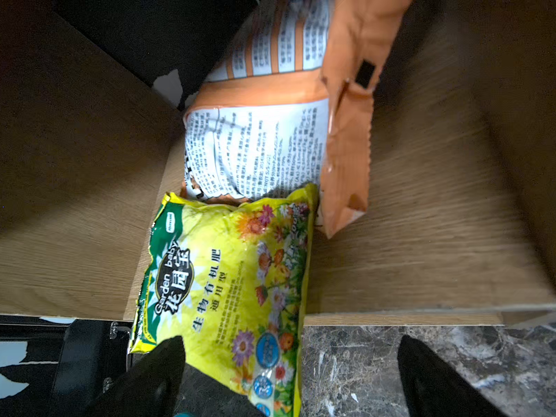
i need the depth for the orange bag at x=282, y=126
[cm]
13.0
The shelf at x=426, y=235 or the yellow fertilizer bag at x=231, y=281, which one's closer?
shelf
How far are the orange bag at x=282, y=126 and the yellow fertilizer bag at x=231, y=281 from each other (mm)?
82
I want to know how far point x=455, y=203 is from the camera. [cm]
9.6
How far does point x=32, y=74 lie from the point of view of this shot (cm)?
22.2
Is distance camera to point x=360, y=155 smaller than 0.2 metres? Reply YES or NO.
YES
